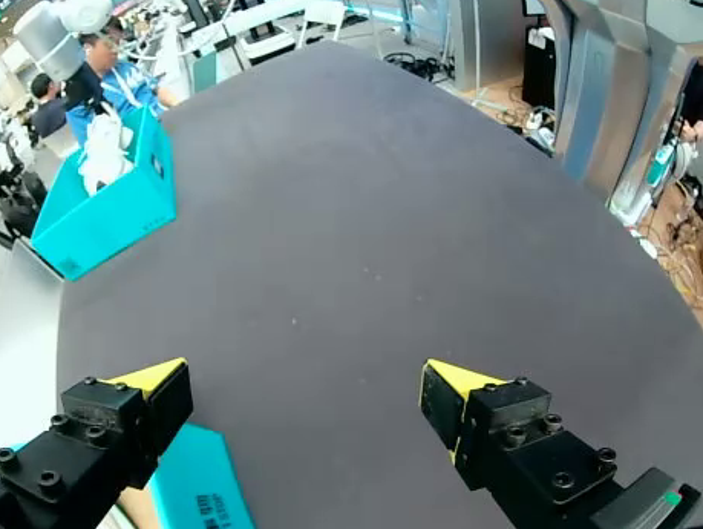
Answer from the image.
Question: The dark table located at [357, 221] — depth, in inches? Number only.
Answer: 18.6

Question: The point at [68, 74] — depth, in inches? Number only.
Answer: 15.2

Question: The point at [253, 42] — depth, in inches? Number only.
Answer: 105.9

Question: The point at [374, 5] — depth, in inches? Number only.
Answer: 135.1

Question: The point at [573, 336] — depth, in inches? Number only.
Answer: 12.6

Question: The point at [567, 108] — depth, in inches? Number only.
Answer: 25.7

